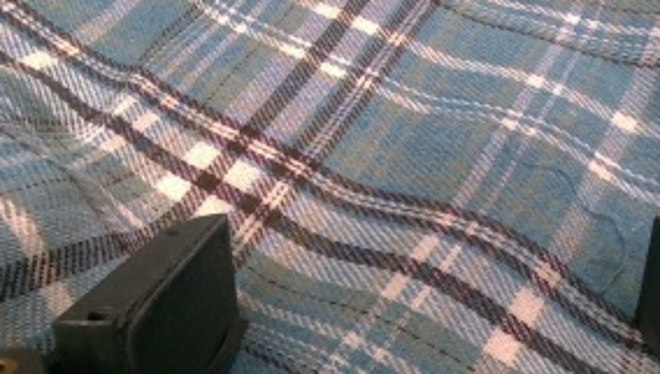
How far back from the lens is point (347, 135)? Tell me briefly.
Seen from the camera, point (347, 135) lies at a depth of 11.7 cm.
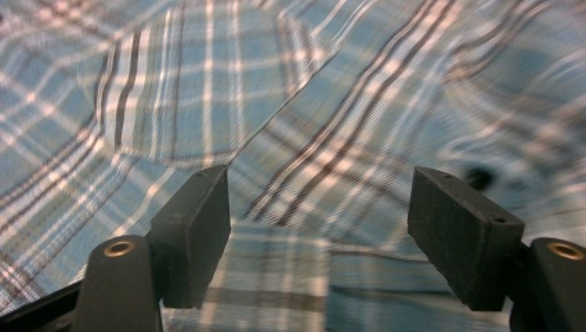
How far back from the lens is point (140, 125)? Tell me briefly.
Seen from the camera, point (140, 125) lies at a depth of 11.3 cm.
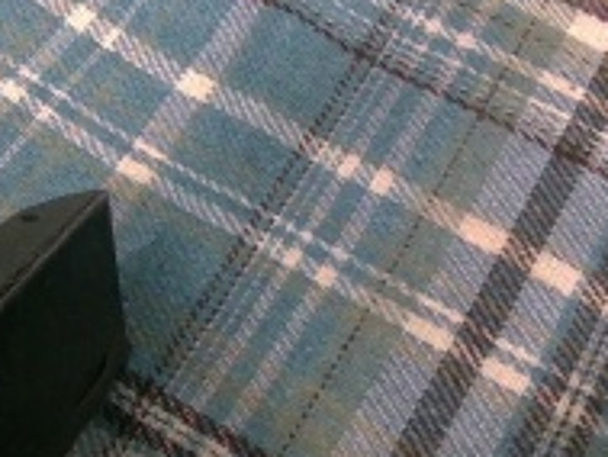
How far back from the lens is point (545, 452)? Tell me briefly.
Seen from the camera, point (545, 452) lies at a depth of 9.1 cm.
